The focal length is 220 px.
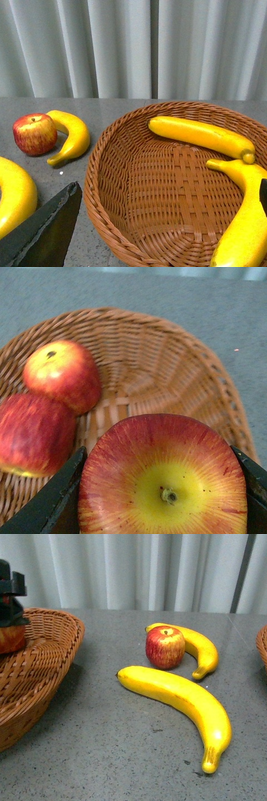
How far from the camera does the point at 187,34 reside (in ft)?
1.88

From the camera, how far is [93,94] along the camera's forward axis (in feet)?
2.26

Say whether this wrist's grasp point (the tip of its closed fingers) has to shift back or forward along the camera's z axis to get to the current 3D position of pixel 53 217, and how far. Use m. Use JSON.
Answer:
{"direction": "back", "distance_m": 0.024}

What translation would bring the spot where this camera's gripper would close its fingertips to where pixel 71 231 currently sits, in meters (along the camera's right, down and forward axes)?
(-0.035, 0.010, -0.023)

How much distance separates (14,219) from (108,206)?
0.330 feet

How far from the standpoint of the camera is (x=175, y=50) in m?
0.58

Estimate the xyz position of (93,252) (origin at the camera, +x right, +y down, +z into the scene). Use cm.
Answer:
(-4.3, 12.7, 23.6)

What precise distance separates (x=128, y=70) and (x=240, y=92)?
1.073 feet

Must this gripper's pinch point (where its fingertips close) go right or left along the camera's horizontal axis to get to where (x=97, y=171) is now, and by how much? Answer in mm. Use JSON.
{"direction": "left", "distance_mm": 55}

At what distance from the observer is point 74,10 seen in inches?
22.07

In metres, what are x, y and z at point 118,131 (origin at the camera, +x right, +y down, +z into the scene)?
(-0.024, -0.003, 0.351)

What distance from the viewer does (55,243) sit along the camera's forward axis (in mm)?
70

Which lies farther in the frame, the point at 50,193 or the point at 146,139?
the point at 146,139

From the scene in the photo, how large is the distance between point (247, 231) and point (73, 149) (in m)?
0.28

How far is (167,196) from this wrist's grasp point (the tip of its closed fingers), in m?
0.20

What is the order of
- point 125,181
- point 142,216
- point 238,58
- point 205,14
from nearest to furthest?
point 142,216, point 125,181, point 205,14, point 238,58

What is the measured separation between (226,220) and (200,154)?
0.431 feet

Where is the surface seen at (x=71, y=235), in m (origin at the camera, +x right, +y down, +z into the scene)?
(-0.021, 0.035, 0.077)

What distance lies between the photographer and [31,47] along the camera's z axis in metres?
0.60

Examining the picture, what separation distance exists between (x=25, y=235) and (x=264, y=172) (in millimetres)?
280

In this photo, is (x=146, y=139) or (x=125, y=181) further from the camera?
(x=146, y=139)

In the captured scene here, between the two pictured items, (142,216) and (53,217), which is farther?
(142,216)

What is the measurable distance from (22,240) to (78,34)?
61.1cm

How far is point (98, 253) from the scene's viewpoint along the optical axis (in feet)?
0.78

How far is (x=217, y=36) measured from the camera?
0.54 meters

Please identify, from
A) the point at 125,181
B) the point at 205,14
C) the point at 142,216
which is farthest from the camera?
the point at 205,14

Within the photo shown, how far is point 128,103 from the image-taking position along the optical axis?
61.3 cm
